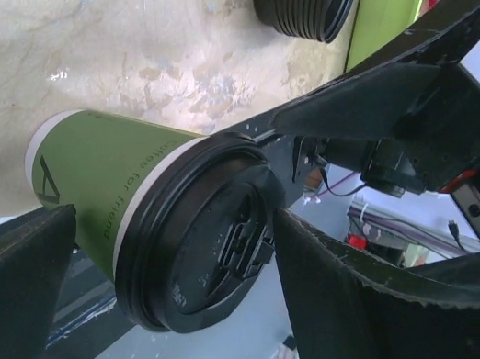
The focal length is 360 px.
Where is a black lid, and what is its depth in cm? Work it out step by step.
Location: (196, 251)
Edge pixels: (140, 323), (261, 150)
Span in the image = sqrt((261 - 140)**2 + (323 - 150)**2) = 211 px
True span ~ 8.4 cm
Distance from the camera = focal length * true span / span in the image = 360 * 8.4 / 211 = 14.3 cm
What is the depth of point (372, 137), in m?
0.20
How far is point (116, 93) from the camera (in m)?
0.23
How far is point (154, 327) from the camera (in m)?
0.14
